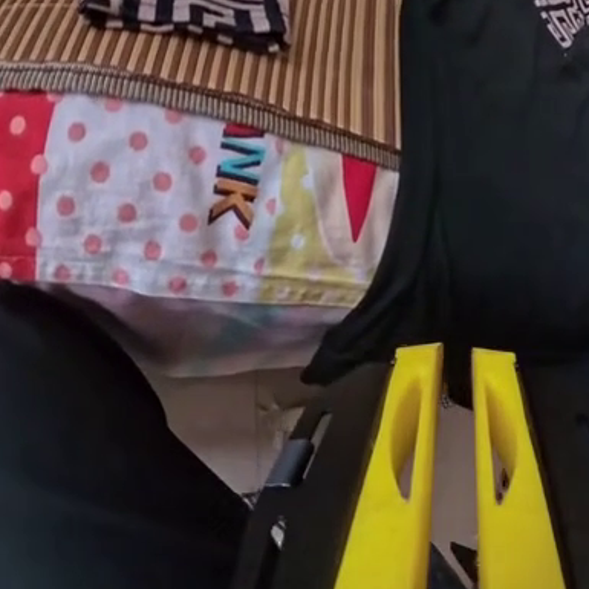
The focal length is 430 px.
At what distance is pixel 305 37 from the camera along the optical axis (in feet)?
0.78

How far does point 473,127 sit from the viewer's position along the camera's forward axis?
278 millimetres

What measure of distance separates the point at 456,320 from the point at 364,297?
7.8cm

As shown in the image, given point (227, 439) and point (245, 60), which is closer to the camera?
point (245, 60)

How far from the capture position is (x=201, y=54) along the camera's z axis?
0.21m

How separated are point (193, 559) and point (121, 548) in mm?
34

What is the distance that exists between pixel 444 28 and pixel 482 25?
63 mm

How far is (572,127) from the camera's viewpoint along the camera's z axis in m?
0.34

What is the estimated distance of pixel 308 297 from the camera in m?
0.25

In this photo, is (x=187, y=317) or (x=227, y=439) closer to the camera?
(x=187, y=317)

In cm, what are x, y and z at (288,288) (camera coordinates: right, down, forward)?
(-0.3, -0.3, 24.3)

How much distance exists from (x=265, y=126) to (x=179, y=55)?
0.06 metres

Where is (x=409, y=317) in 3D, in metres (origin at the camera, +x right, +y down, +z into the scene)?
(0.073, 0.014, 0.270)

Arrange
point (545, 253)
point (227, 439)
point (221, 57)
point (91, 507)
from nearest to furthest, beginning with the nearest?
point (91, 507)
point (221, 57)
point (545, 253)
point (227, 439)

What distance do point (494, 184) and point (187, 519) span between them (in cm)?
27.9

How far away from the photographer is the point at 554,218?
0.991 ft

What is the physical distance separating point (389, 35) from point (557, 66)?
22.8cm

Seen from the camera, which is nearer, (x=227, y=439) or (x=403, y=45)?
(x=403, y=45)

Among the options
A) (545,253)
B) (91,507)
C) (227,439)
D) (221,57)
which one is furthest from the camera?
(227,439)

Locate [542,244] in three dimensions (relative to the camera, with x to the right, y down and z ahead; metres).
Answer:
(0.186, -0.044, 0.294)

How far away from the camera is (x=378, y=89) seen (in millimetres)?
251

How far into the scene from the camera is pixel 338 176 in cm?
23.4

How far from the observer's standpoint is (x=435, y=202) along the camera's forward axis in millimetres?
252
